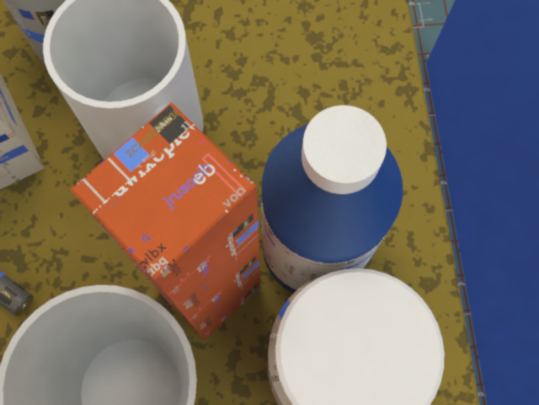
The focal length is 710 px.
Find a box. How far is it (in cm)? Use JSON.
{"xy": [180, 218], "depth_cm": 22.0}
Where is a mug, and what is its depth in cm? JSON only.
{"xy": [120, 66], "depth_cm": 41.6}
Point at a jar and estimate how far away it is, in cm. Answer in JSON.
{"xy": [355, 343], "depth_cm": 29.5}
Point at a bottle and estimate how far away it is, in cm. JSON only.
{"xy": [328, 197], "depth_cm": 27.1}
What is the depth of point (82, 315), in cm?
33.8
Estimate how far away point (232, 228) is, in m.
0.242
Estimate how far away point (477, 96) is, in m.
1.029
